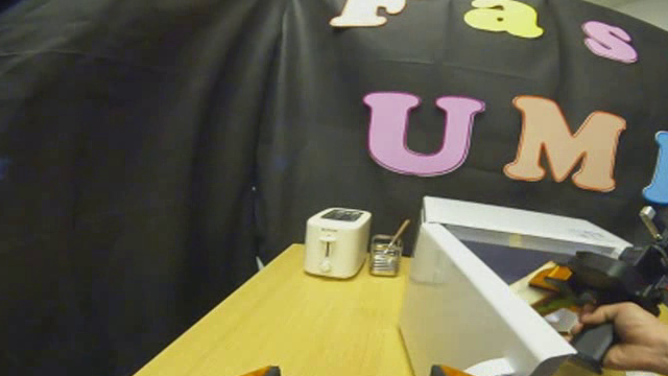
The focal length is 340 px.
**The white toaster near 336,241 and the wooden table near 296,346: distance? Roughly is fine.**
12 inches

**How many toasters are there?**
One

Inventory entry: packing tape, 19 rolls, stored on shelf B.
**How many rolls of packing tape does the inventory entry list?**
The entry lists 19 rolls of packing tape.

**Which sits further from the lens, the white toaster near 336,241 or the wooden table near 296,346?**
the white toaster

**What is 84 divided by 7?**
12

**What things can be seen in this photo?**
Toaster, glass container, white box, table, black curtain, colorful letters, a hand

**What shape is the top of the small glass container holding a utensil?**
Roughly square

